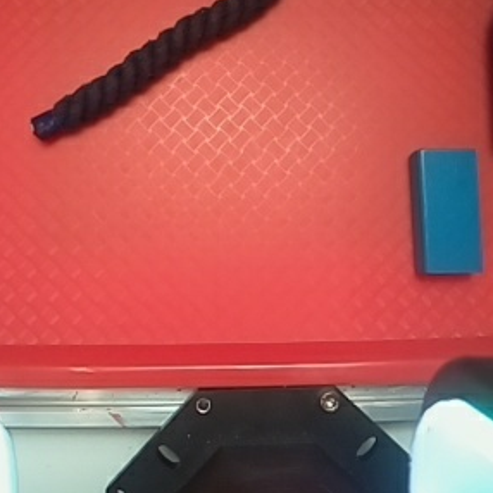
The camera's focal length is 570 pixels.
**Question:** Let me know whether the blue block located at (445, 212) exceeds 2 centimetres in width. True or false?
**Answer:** true

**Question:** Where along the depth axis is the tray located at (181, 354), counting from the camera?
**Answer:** 28.5 centimetres

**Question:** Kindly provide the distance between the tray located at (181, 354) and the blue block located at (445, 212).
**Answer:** 15.2 centimetres

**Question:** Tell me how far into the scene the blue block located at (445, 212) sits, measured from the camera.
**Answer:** 28.7 centimetres

